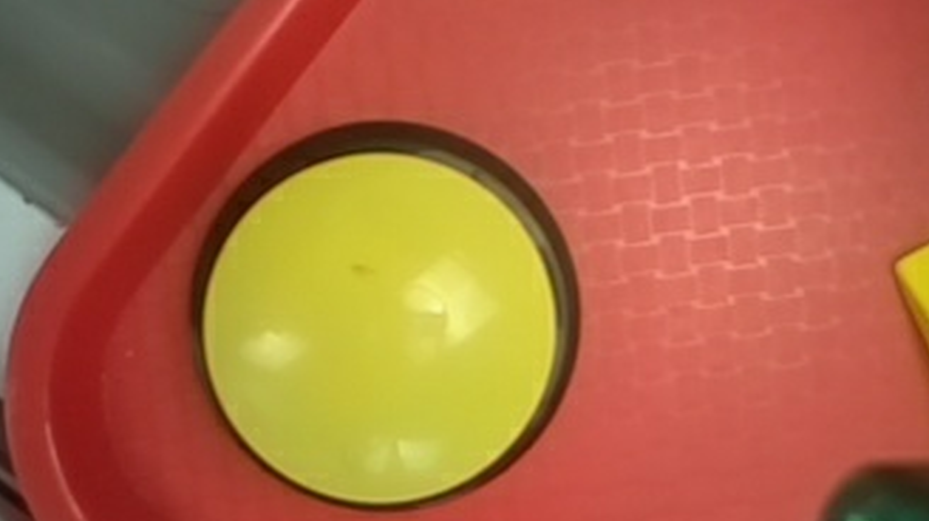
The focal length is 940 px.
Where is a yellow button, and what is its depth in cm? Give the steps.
Position in the image: (378, 327)
Opposite edges: (194, 315), (576, 315)
Size in pixels = 576 - 194 = 382 px
Real size ≈ 7.5 cm
Distance from the camera = focal length × real size / size in pixels = 940 × 7.5 / 382 = 18.5 cm
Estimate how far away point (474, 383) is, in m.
0.181
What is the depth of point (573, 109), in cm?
21.5
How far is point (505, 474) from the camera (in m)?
0.217
